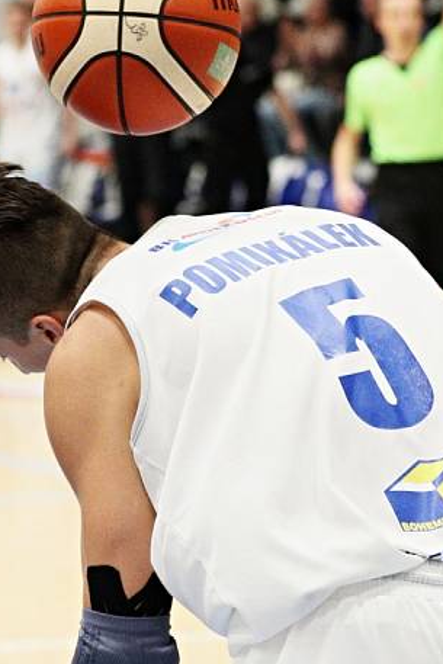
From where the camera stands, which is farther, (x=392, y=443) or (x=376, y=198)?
(x=376, y=198)

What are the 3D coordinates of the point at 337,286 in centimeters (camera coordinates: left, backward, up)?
(-14, -234, 6)

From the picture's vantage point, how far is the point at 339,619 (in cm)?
217

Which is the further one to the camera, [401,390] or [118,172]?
[118,172]

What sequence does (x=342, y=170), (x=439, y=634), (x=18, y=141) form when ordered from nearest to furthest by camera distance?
(x=439, y=634)
(x=342, y=170)
(x=18, y=141)

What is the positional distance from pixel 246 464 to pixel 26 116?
1309 centimetres

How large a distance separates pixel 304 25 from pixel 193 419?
1751 cm

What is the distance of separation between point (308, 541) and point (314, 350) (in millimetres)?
228

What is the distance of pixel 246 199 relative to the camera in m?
15.8

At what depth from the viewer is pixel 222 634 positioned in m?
2.28

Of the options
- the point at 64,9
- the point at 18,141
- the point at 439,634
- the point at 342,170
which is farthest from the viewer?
the point at 18,141

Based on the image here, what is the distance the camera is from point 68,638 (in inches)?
244

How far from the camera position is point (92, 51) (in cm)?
353

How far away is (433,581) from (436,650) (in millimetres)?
97

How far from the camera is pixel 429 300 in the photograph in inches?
94.4

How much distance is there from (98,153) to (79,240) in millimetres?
17289

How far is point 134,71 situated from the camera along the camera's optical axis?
11.6ft

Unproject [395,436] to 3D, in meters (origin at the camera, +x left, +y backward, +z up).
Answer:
(-0.20, -2.23, -0.12)

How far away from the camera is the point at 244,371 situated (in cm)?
226

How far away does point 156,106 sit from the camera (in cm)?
336

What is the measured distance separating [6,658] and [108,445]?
380cm

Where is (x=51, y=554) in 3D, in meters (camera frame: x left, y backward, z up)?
(0.66, -7.43, -0.87)
